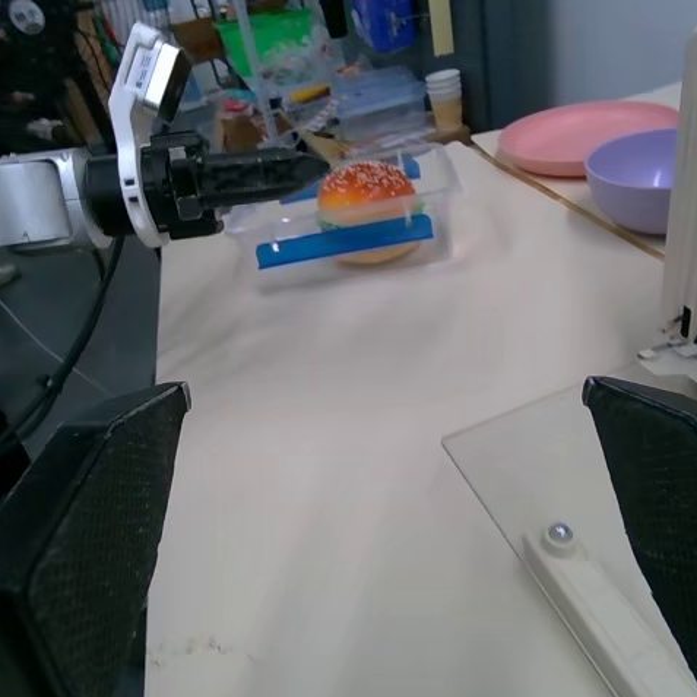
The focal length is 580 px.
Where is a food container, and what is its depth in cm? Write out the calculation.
Location: (290, 247)
Edge pixels: (237, 243), (450, 199)
Size in the image = √((450 - 237)² + (243 - 199)²) = 217 px
Physical size ≈ 17.9 cm
Depth = focal length × physical size / size in the image = 580 × 17.9 / 217 = 47.8 cm
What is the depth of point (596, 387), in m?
0.097
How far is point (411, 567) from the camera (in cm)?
26.4
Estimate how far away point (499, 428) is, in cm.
32.1
